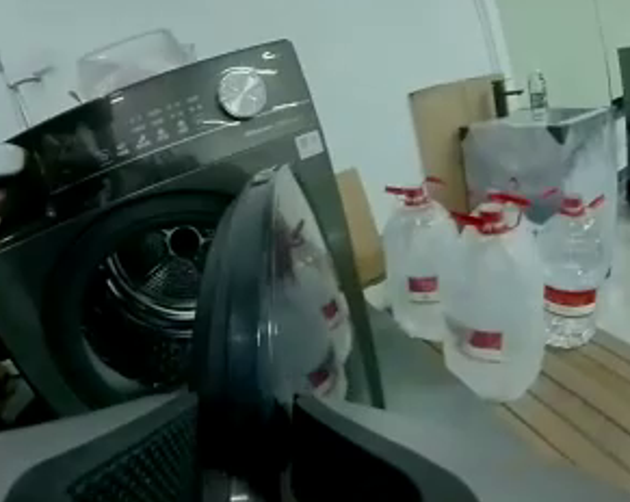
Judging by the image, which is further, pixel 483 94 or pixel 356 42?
pixel 483 94

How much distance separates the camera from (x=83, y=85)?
1.214 feet

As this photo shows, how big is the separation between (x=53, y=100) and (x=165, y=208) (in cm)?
94.1

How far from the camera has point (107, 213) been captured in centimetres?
37.0

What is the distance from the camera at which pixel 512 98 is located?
4.608ft

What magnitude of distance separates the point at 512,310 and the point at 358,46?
3.593 ft

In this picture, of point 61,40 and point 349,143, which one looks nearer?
point 61,40

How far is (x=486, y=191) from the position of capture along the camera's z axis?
1.412 meters

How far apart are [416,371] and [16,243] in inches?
39.80

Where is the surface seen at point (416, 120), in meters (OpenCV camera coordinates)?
(0.455, -0.563, 1.379)

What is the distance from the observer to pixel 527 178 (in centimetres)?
117.7

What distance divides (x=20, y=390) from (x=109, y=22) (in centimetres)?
169.5

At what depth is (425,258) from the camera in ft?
3.400

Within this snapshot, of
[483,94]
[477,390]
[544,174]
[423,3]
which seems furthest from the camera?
[483,94]

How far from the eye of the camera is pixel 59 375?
40.0 centimetres

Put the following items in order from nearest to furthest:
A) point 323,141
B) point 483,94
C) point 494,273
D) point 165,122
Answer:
point 165,122 < point 323,141 < point 494,273 < point 483,94

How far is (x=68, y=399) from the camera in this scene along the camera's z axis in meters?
0.413

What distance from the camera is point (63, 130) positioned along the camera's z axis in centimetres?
32.3

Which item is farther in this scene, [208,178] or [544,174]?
[544,174]

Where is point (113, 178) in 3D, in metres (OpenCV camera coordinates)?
(-0.254, -0.094, 0.362)

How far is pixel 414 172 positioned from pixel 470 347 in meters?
0.868

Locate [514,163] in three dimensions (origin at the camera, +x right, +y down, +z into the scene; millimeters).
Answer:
(793, -334, 1214)

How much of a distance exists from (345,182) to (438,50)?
0.775 m
